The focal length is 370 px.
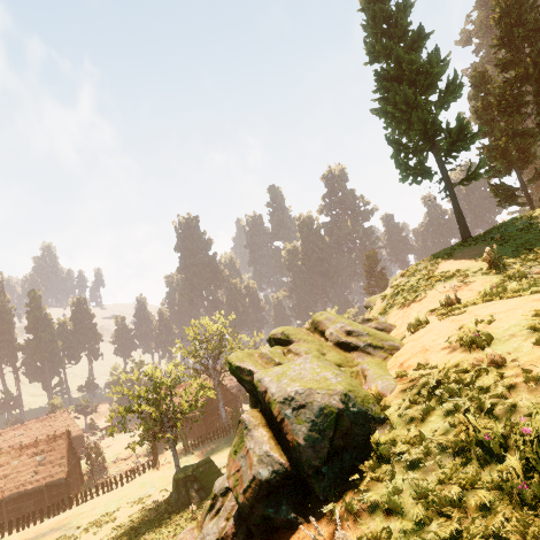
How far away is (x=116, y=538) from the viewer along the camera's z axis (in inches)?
964

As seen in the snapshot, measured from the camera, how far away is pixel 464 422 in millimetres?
4278

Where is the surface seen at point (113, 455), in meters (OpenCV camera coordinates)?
(-25.18, 30.14, 58.56)

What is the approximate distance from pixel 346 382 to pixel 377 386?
933 mm

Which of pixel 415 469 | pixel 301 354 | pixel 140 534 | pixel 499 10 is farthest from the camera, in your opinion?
pixel 499 10

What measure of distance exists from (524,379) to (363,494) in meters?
2.52

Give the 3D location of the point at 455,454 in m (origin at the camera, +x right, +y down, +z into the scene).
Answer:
(2.17, 2.17, 4.15)

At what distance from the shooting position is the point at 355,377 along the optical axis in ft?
23.8

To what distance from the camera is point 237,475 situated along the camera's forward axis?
559 centimetres

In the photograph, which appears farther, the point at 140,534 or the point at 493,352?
the point at 140,534

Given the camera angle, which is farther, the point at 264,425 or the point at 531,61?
the point at 531,61

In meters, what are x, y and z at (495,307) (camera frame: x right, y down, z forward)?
(4.82, 0.83, 7.68)

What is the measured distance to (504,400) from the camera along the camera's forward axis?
4448 mm

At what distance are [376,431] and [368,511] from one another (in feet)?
3.22

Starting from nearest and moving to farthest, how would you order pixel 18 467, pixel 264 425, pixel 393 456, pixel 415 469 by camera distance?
pixel 415 469 → pixel 393 456 → pixel 264 425 → pixel 18 467

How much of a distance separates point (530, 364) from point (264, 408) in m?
4.10

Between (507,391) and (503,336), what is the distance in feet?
5.21

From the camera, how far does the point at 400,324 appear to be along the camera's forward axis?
495 inches

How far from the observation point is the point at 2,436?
58.7 metres

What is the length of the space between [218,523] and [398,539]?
12.7 feet

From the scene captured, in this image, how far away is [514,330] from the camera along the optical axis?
5823mm

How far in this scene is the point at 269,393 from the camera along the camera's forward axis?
591cm
